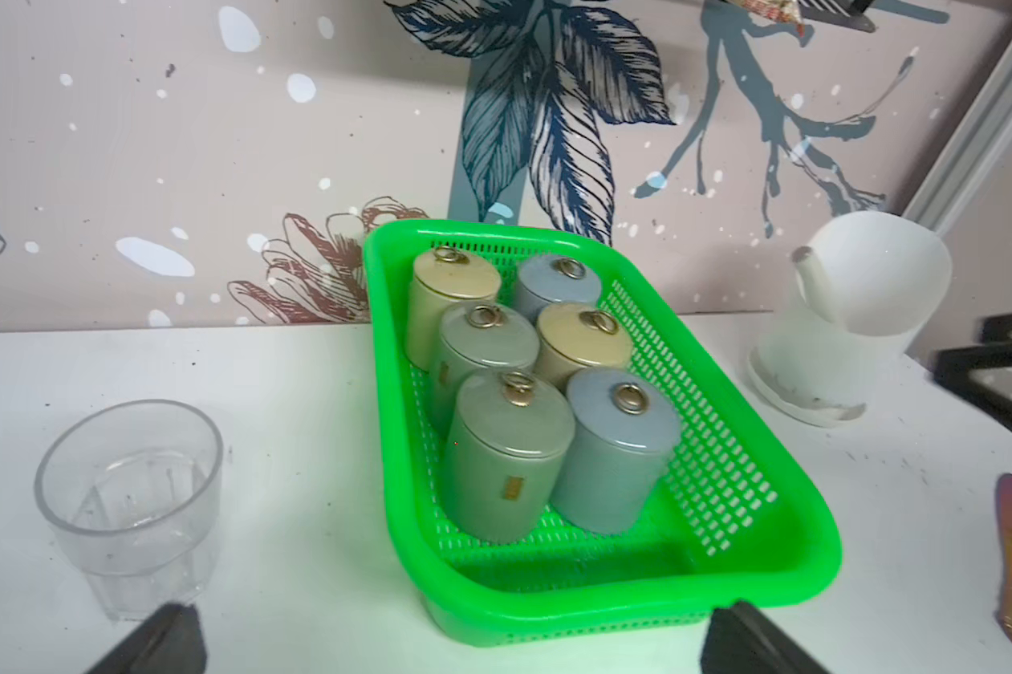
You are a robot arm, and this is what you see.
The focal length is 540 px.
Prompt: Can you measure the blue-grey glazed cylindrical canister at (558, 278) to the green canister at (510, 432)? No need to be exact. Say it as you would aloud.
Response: Twenty centimetres.

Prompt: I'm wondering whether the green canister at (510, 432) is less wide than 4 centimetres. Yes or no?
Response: No.

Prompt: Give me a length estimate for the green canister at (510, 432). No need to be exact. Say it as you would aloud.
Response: Eleven centimetres.

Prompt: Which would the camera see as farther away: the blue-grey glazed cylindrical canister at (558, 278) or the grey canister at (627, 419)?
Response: The blue-grey glazed cylindrical canister.

